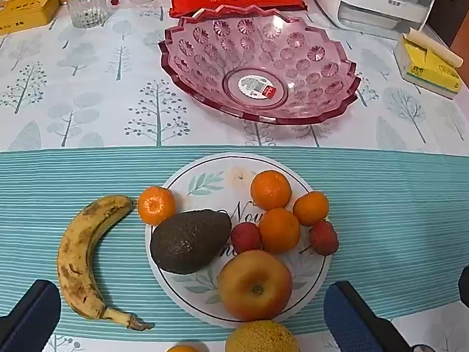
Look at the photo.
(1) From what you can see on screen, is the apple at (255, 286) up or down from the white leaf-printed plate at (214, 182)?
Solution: down
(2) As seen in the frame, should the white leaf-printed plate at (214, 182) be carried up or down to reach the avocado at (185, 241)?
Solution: down
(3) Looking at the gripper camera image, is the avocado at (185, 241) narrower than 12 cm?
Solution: yes
